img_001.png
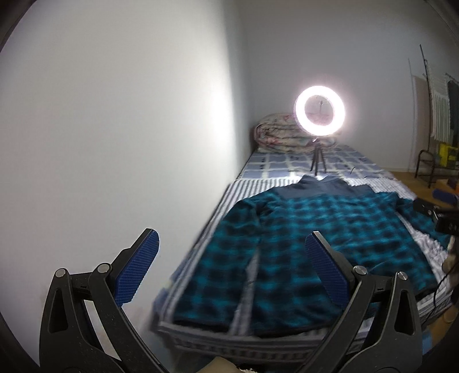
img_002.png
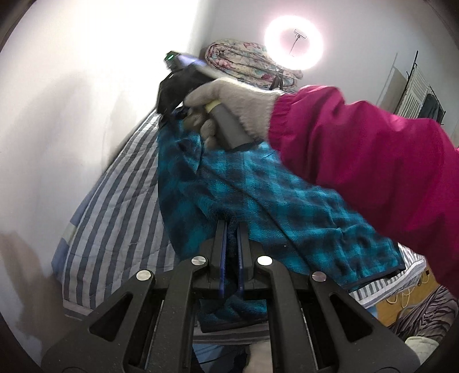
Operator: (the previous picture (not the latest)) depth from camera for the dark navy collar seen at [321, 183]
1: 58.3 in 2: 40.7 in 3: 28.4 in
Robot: 3
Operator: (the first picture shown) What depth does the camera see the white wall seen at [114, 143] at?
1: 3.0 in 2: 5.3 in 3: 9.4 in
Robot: 3
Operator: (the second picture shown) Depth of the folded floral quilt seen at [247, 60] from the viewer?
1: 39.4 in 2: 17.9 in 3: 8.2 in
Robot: 1
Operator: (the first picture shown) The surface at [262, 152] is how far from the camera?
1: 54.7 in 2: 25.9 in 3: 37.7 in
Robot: 1
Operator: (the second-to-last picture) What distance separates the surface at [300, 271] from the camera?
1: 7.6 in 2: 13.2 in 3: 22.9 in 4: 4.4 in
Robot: 2
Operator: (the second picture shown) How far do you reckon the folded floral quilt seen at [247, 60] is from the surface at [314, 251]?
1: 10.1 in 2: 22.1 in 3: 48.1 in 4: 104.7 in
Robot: 3
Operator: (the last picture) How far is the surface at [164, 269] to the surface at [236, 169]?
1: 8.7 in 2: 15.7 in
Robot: 1
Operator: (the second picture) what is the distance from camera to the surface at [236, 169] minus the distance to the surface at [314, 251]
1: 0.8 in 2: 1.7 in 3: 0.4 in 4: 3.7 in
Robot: 4
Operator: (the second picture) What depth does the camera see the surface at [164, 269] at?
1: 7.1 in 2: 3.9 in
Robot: 1
